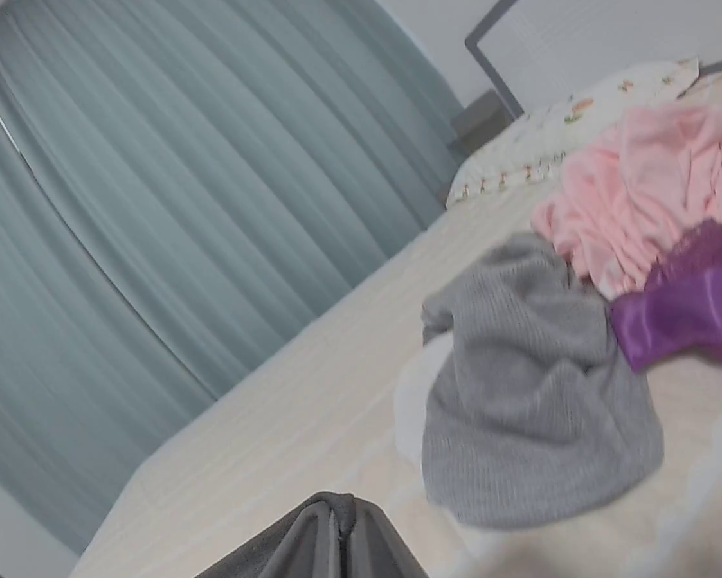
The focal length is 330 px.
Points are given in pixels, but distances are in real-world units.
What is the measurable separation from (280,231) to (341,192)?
0.298 metres

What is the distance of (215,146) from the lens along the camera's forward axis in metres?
1.253

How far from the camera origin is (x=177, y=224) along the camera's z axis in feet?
4.117

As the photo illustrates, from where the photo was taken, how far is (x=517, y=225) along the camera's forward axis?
564mm

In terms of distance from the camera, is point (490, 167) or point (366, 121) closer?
point (490, 167)

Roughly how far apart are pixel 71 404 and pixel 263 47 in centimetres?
187.7

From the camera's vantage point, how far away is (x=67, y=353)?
119.4 centimetres

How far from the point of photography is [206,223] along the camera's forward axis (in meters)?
1.279

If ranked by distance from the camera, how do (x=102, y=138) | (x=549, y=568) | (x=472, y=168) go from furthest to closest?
(x=102, y=138), (x=472, y=168), (x=549, y=568)

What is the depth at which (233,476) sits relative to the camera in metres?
0.437

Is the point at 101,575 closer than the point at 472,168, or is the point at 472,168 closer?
the point at 101,575

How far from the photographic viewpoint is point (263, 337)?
1.362 metres

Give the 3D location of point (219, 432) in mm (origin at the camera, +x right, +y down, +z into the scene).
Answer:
(-331, 331, 690)

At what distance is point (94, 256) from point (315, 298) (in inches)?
39.27

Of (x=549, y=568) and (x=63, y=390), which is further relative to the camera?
(x=63, y=390)

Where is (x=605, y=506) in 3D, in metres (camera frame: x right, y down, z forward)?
(0.129, 0.106, 0.127)

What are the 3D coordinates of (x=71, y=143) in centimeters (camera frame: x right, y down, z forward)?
(-125.7, -69.8, 111.6)

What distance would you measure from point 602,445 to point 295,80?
1547 mm

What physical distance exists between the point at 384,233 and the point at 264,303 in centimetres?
58.2

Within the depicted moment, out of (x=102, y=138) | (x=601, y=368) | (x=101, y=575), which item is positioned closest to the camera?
(x=601, y=368)

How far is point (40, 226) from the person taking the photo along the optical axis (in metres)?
1.119

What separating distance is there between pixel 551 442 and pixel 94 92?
1869 millimetres

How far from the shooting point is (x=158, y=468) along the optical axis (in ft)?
2.572
